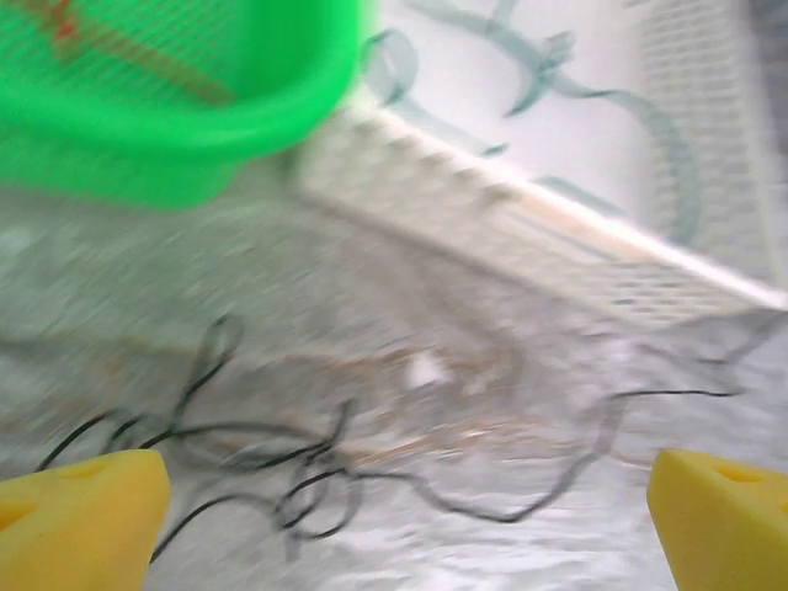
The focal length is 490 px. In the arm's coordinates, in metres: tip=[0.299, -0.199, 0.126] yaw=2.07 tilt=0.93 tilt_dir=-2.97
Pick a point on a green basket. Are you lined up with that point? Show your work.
Green basket: pixel (113, 80)
Where the gripper would land if it went straight down: (292, 494)
Offset right in the picture ≈ -0.099 m
Offset up in the picture ≈ 0.171 m
Picture right, in the arm's axes = (cos(yaw), sin(yaw)) = (cos(2.07), sin(2.07)) = (-0.479, 0.878)
Picture up, in the arm's axes = (-sin(yaw), cos(yaw)) = (-0.878, -0.479)
Move = offset right × picture right + offset up × picture up = -0.099 × (-0.479, 0.878) + 0.171 × (-0.878, -0.479) = (-0.103, -0.169) m
Target = tip + move = (0.299, -0.199) + (-0.103, -0.169) = (0.196, -0.368) m
Distance to move = √((-0.103)² + (-0.169)²) = 0.198 m
Lined up (within 0.02 m)? 0.198 ≥ 0.02, so no
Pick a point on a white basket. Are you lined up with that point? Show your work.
White basket: pixel (371, 165)
Where the gripper would land if it went straight down: (292, 494)
Offset right in the picture ≈ 0.011 m
Offset up in the picture ≈ 0.127 m
Picture right, in the arm's axes = (cos(yaw), sin(yaw)) = (cos(2.07), sin(2.07)) = (-0.479, 0.878)
Picture up, in the arm's axes = (-sin(yaw), cos(yaw)) = (-0.878, -0.479)
Move = offset right × picture right + offset up × picture up = 0.011 × (-0.479, 0.878) + 0.127 × (-0.878, -0.479) = (-0.117, -0.051) m
Target = tip + move = (0.299, -0.199) + (-0.117, -0.051) = (0.182, -0.250) m
Distance to move = √((-0.117)² + (-0.051)²) = 0.128 m
Lined up (within 0.02 m)? 0.128 ≥ 0.02, so no
